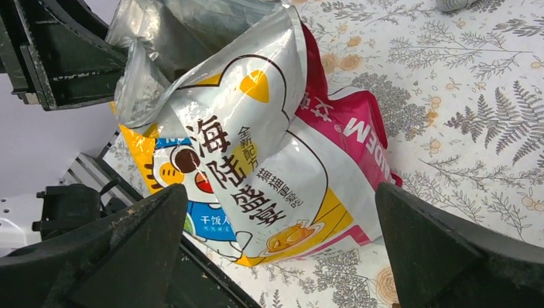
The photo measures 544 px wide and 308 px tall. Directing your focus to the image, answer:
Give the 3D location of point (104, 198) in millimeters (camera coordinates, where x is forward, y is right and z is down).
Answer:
(640, -316, 84)

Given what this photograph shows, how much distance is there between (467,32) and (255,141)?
36.1 cm

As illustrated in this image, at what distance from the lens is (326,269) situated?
1.270 ft

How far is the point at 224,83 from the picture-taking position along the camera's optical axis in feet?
0.664

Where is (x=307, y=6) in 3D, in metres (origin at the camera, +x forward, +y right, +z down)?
(0.590, 0.064, -0.263)

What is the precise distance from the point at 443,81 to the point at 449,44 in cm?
5.8

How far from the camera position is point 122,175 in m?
0.654

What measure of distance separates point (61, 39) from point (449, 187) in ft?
1.248

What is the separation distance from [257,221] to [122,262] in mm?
162

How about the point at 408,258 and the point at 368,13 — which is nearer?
the point at 408,258

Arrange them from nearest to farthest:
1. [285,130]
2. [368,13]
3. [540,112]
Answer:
[285,130] → [540,112] → [368,13]

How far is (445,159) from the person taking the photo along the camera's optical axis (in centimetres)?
37.1

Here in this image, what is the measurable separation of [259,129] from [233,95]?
1.12 inches

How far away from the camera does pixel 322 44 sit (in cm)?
53.5

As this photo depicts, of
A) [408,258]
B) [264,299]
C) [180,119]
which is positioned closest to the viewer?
[408,258]

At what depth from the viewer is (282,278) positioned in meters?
0.409

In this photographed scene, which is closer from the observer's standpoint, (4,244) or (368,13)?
(4,244)

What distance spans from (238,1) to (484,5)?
0.378 metres

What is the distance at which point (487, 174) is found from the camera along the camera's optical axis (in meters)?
0.343

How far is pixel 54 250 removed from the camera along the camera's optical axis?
78 millimetres

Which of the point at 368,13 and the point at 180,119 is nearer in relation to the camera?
the point at 180,119

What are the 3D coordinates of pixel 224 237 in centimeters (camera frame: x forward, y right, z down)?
(26.4, -3.7, 6.6)

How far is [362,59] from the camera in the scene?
48.3 cm
